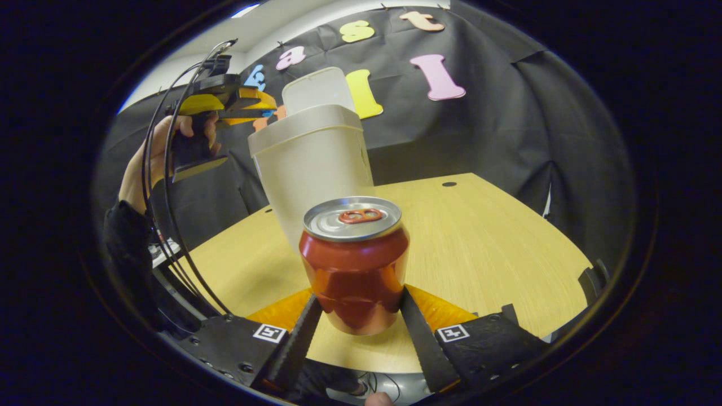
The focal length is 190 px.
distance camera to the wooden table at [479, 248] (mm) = 242
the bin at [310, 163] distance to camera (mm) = 278
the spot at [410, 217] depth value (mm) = 430
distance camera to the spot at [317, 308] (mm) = 112
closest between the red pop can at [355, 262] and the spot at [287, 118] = red pop can at [355, 262]
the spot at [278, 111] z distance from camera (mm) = 830
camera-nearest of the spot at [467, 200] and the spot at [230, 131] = spot at [467, 200]
